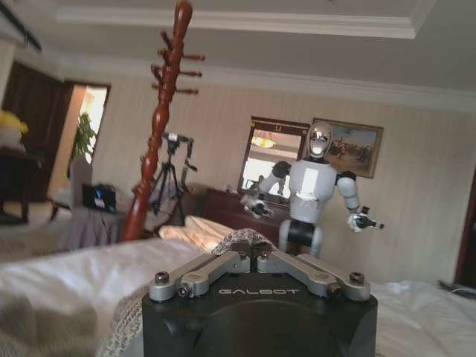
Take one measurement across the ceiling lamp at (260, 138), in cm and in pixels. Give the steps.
Real size ~ 28.4 cm
Endpoints: (253, 136), (274, 142)
Apparent size = sqrt((274 - 253)**2 + (142 - 136)**2) = 22 px
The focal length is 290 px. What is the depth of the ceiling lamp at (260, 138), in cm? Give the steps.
Distance from the camera = focal length * real size / apparent size = 290 * 28.4 / 22 = 374.4 cm
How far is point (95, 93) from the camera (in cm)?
470.8
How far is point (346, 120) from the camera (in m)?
3.48
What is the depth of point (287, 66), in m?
3.47
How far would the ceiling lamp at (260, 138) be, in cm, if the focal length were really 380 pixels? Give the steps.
Distance from the camera = focal length * real size / apparent size = 380 * 28.4 / 22 = 490.5 cm
